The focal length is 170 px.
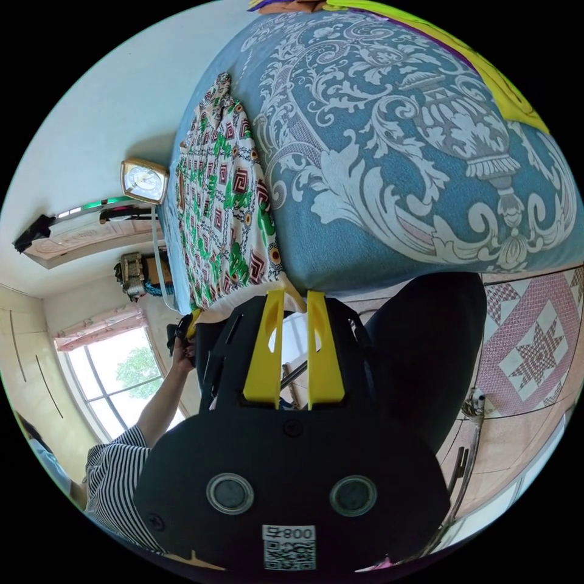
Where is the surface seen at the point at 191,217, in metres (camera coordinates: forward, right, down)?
(0.516, -0.376, -0.288)

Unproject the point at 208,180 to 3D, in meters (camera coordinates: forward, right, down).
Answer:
(0.346, -0.220, -0.298)

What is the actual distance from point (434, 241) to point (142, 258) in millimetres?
3428

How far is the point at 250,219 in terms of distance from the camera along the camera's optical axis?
0.237 metres

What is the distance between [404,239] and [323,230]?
0.080 meters

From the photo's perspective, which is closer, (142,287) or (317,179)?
(317,179)

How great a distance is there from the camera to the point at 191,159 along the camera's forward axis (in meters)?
0.446

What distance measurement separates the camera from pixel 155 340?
8.962 feet

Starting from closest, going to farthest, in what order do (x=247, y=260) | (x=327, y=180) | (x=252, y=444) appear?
(x=252, y=444), (x=327, y=180), (x=247, y=260)

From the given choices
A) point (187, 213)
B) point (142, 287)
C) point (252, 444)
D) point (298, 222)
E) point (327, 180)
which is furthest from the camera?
point (142, 287)

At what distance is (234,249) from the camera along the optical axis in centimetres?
29.1

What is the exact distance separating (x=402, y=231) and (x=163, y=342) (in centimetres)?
403.3

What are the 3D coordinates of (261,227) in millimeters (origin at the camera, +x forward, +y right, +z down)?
(216, -45, -93)

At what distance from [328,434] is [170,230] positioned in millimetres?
1382

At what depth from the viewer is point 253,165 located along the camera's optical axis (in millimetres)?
201

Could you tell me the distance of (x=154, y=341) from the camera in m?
2.705

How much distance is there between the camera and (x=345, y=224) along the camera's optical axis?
0.472ft

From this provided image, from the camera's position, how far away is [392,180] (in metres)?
0.102

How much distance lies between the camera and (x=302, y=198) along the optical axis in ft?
0.568

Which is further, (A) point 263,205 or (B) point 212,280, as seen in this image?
(B) point 212,280

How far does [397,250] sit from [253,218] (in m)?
0.196

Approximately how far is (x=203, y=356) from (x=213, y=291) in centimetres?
24.3

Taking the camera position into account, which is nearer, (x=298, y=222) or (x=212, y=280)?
(x=298, y=222)
